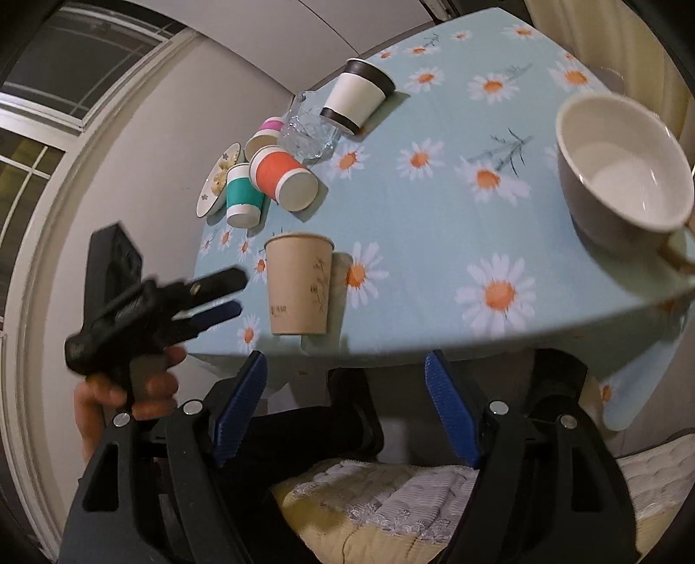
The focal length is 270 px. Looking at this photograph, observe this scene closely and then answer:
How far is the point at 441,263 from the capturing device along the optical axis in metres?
0.201

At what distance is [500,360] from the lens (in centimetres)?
48.9

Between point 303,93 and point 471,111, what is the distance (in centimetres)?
23.4

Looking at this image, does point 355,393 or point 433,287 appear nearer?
point 433,287

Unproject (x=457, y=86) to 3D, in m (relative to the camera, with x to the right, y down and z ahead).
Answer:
(0.132, -0.237, 0.224)

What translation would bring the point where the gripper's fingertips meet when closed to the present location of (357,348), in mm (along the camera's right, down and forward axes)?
(11, 17, 103)

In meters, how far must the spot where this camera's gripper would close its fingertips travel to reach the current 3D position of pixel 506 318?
0.115

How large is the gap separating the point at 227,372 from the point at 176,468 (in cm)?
55.3

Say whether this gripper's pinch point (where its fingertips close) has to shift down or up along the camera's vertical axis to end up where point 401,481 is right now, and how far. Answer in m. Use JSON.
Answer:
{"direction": "down", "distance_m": 0.286}

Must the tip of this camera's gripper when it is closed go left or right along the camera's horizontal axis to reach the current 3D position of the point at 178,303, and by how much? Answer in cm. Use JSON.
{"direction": "left", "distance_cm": 10.6}

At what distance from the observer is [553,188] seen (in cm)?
14.8

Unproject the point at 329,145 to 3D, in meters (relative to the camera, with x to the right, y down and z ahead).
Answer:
(-0.020, -0.203, 0.340)

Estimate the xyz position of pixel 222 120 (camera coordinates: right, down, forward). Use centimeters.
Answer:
(-57.3, -79.0, 97.5)

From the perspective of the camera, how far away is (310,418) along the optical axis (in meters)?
0.514

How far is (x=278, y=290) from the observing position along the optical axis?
231 mm

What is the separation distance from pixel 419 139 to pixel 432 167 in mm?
45

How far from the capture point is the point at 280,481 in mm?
369

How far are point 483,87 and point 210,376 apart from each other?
3.248 feet

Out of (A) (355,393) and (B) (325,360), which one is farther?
(A) (355,393)

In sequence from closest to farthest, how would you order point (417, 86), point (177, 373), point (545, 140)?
point (545, 140) < point (417, 86) < point (177, 373)

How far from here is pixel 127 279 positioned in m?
0.176

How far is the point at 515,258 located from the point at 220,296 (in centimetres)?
21.0

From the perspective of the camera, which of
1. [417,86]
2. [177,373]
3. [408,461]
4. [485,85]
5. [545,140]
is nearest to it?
[545,140]

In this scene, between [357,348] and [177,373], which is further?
[177,373]

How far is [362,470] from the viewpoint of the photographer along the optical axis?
422 millimetres

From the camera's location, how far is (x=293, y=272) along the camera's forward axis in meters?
0.229

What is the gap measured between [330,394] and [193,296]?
606 millimetres
